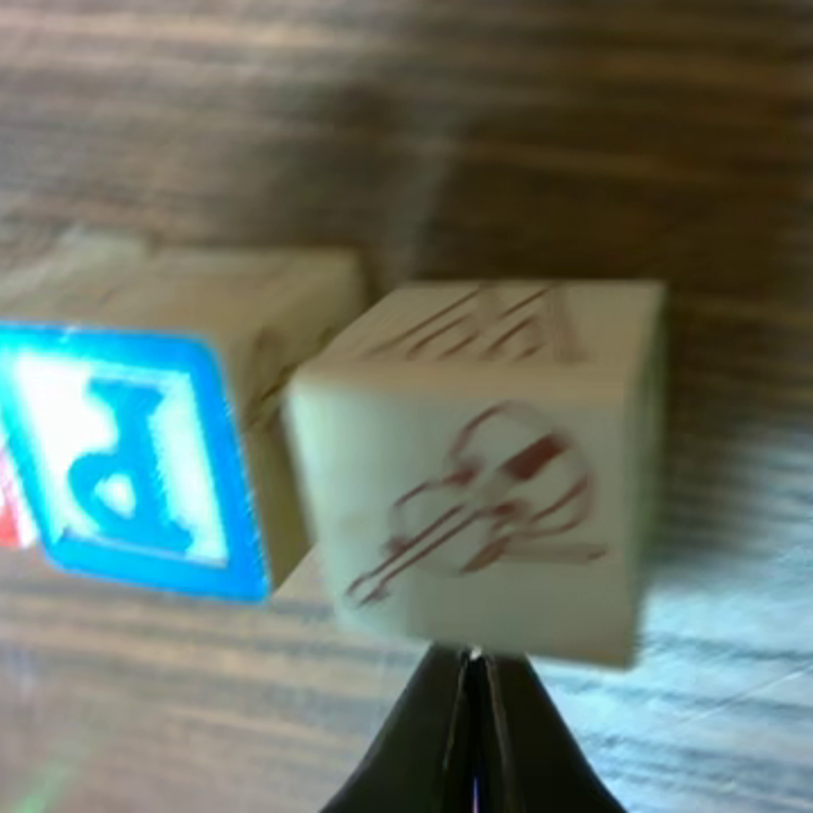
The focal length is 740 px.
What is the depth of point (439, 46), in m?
0.077
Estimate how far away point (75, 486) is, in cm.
7.7
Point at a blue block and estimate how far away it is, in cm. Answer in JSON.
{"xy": [109, 396], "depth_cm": 7.0}
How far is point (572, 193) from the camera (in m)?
0.079
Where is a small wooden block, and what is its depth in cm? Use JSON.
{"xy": [475, 403], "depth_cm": 6.1}
